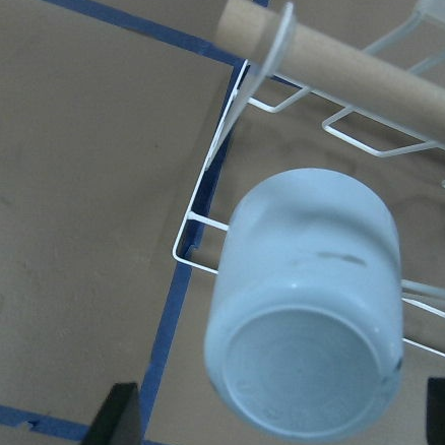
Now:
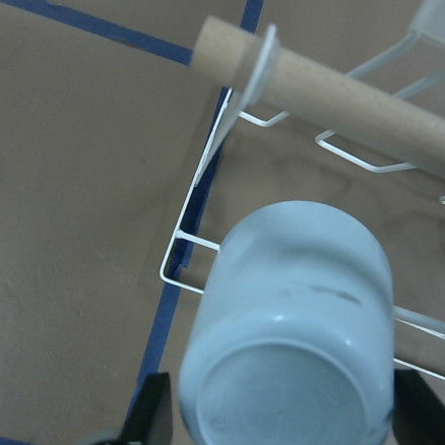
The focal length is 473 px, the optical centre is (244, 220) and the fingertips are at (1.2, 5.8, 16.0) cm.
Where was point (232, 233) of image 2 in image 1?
[245, 201]
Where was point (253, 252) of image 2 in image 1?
[268, 219]
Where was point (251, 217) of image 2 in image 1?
[264, 184]
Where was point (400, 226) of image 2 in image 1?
[404, 209]
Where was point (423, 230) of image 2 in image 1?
[425, 213]
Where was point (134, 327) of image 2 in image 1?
[148, 305]
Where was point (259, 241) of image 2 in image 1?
[273, 207]
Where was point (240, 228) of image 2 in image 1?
[253, 195]
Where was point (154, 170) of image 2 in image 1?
[166, 155]
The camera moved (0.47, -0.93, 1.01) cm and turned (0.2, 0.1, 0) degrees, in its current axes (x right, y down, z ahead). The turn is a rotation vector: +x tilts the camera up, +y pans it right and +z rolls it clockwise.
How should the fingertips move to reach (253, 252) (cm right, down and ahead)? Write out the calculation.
In image 1: (268, 219)
Lens distortion: small
With the camera's turn undone = (268, 219) rotated by (-0.2, -0.1, 0) degrees = (267, 221)
Parallax in y = 221 - 252 = -31 px
Pixels from centre = 221 - 220 = 1 px
Depth = (focal length · move down - pixels from centre · move ahead) / parallax = (473 · (-0.93) - 1 · 1.01) / (-31) = (-439.89 - 1.01) / (-31) = -440.9 / (-31) = 14.2 cm
Right of the camera = (x - centre x) · depth / focal length = (253 - 244) · 14.2 / 473 = 0.3 cm
Down from the camera = (y - centre y) · depth / focal length = (252 - 220) · 14.2 / 473 = 1.0 cm
From the fingertips = (right, down, depth) - fingertips = (0.3, 1.0, 14.2) - (1.2, 5.8, 16.0) = (-0.9, -4.8, -1.8) cm
If I closed now, would that point be between the fingertips? no
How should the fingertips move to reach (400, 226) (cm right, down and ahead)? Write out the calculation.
In image 1: (404, 209)
Lens distortion: small
With the camera's turn undone = (404, 209) rotated by (-0.2, -0.1, 0) degrees = (403, 211)
Parallax in y = 211 - 226 = -15 px
Pixels from centre = 211 - 220 = -9 px
Depth = (focal length · move down - pixels from centre · move ahead) / parallax = (473 · (-0.93) - (-9) · 1.01) / (-15) = (-439.89 - (-9.09)) / (-15) = -430.8 / (-15) = 28.7 cm
Right of the camera = (x - centre x) · depth / focal length = (400 - 244) · 28.7 / 473 = 9.5 cm
Down from the camera = (y - centre y) · depth / focal length = (226 - 220) · 28.7 / 473 = 0.4 cm
From the fingertips = (right, down, depth) - fingertips = (9.5, 0.4, 28.7) - (1.2, 5.8, 16.0) = (8.3, -5.4, 12.7) cm
If I closed now, would that point be between the fingertips? no
